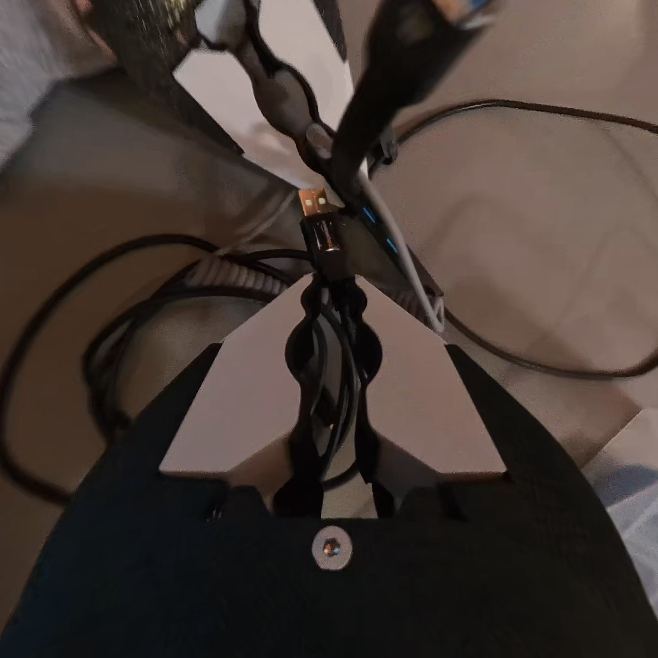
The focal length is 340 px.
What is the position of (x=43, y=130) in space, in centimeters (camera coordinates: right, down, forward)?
(-16.6, -11.6, 19.7)

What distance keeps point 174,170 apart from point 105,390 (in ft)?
0.43

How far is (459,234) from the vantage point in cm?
21.7

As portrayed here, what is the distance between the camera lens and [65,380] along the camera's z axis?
0.19 m

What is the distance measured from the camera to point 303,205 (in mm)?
151

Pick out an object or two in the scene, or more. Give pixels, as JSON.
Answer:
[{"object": "hub", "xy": [378, 253]}]

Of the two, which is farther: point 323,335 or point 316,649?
point 323,335

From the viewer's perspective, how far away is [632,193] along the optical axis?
23.0 centimetres

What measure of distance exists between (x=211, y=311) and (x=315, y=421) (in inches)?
3.44

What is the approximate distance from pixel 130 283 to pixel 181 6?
0.13 metres

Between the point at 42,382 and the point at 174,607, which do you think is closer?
the point at 174,607

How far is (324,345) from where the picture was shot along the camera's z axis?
8.01 inches

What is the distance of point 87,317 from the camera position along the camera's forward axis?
19.5 cm

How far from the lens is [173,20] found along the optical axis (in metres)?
0.13

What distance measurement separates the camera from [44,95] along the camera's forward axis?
0.19m

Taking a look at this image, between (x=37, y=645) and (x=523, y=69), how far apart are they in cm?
33.4

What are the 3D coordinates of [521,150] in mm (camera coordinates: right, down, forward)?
(131, -121, 224)

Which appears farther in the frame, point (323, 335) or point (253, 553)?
point (323, 335)
